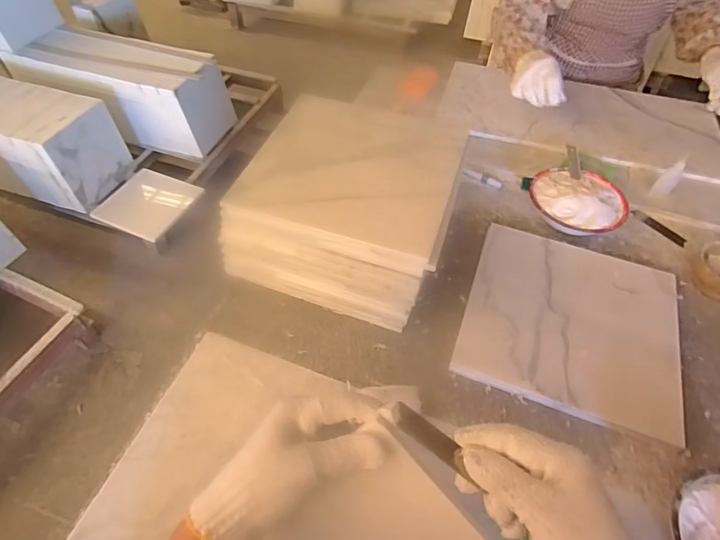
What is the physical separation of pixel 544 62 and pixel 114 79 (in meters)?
1.508

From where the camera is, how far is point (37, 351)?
1295 millimetres

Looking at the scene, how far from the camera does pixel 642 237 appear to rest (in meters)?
0.850

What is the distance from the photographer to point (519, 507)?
0.306m

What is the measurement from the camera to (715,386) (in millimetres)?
673

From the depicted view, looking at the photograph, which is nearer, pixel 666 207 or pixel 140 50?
pixel 666 207

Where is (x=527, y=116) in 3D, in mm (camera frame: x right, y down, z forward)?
(378, -347, 1056)

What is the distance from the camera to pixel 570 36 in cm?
111.9

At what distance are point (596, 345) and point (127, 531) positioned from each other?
26.21 inches

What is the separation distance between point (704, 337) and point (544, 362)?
10.54 inches

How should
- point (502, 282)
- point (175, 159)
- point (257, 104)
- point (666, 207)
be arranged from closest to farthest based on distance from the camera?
point (502, 282) < point (666, 207) < point (175, 159) < point (257, 104)

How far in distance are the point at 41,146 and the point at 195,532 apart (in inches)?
61.79

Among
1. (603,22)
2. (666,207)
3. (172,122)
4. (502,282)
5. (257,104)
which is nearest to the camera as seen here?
(502,282)

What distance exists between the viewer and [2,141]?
1492 mm

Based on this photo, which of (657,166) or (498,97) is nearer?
(657,166)

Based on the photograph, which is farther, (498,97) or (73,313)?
(73,313)

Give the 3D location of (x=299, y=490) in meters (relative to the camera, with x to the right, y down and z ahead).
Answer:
(-0.042, 0.152, 0.315)

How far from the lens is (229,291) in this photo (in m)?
0.739

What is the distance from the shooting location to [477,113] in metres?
1.046

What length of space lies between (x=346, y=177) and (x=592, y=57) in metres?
0.841

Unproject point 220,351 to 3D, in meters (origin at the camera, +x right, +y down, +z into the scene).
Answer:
(-0.202, 0.117, 0.657)

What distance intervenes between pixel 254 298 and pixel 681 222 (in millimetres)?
794

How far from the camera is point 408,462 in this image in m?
0.338
